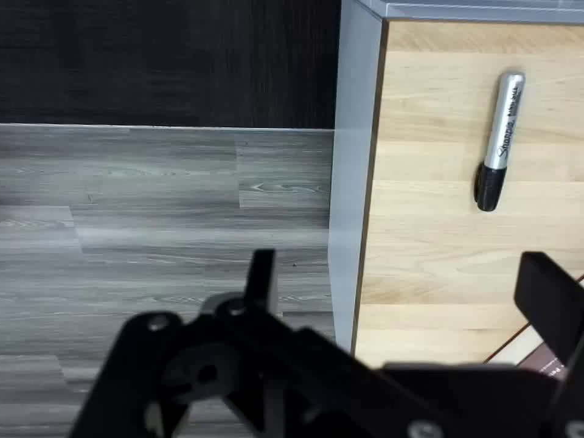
[request] Can you tell how much farther the camera is from the spot at (237, 205) than from the spot at (182, 50)? Use centimetres. A rough figure will do.
[reply] 24 centimeters
[request] Quick check: how far is the spot at (513, 97) from the spot at (241, 114)? Use centimetres. A rough figure will do.
[reply] 98 centimeters
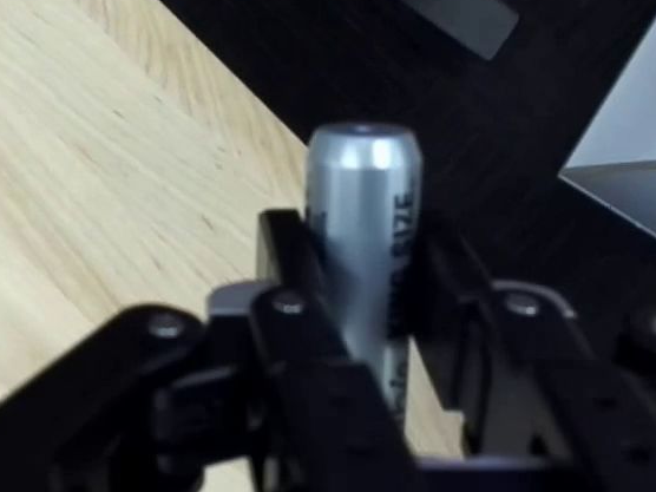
[request] Can you tell how much farther the camera is from the spot at (640, 120) than from the spot at (37, 435)? Use centimetres. A rough figure will do.
[reply] 102 centimeters
[request] Quick check: how far is the spot at (640, 170) from the spot at (11, 196)? Use centimetres. A rough figure will do.
[reply] 85 centimeters
